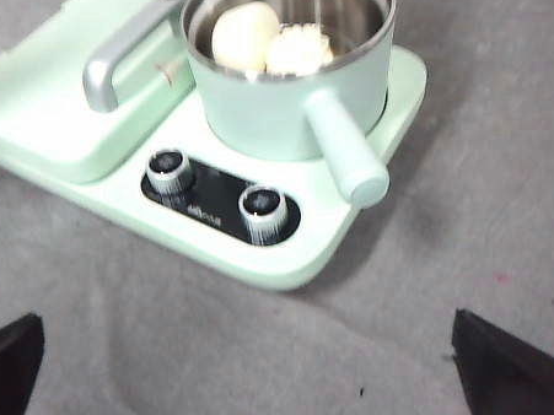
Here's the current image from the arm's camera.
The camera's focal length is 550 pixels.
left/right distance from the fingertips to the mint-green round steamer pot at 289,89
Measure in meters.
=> 0.028 m to the right
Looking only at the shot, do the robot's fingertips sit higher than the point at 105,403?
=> yes
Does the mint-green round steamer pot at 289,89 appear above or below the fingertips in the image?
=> above
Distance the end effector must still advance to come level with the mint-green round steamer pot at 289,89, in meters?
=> around 0.265 m
